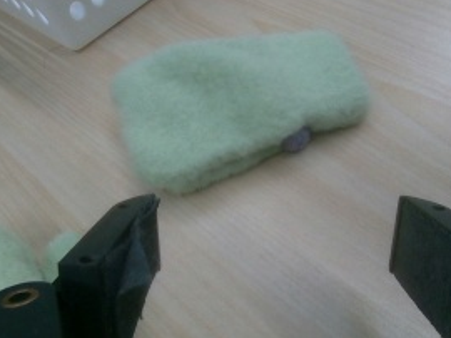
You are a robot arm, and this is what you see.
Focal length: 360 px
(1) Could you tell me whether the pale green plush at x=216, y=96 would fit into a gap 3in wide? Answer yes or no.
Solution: yes
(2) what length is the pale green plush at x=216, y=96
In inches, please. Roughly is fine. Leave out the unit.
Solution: 4
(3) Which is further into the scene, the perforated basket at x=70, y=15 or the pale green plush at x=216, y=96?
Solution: perforated basket
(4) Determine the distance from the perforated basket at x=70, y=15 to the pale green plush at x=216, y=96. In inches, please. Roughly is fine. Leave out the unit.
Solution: 4
